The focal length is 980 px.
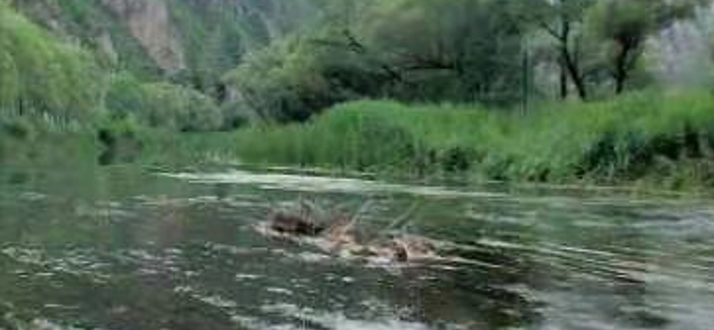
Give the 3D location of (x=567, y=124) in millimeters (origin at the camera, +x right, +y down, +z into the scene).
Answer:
(6635, -1328, 32797)

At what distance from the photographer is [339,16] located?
67.1m

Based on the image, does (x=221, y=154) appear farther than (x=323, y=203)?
Yes

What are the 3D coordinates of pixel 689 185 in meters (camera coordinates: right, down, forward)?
(8.58, 0.50, 27.38)

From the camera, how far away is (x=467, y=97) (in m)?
61.6

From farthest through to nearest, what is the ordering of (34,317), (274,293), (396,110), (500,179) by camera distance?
1. (396,110)
2. (500,179)
3. (274,293)
4. (34,317)

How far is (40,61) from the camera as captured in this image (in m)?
70.3

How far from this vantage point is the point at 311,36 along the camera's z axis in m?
68.9

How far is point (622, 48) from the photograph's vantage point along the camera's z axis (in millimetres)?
52950

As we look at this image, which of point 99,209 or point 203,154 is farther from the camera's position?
point 203,154

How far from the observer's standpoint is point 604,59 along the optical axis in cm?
5637

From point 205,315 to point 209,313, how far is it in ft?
0.35

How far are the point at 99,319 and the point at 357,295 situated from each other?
2985 millimetres

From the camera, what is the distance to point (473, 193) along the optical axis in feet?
86.3

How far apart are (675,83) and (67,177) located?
1434 inches

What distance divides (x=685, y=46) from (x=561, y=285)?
49987mm

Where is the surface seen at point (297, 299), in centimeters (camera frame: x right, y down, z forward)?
(-62, 139, 1016)

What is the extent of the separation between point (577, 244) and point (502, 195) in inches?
415

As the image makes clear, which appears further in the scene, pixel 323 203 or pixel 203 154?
pixel 203 154

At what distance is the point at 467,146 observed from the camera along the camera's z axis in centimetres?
3611

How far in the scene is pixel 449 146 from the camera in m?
36.3

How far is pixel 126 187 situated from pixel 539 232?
14.7 m

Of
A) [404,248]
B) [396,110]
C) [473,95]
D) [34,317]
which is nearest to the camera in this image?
[34,317]
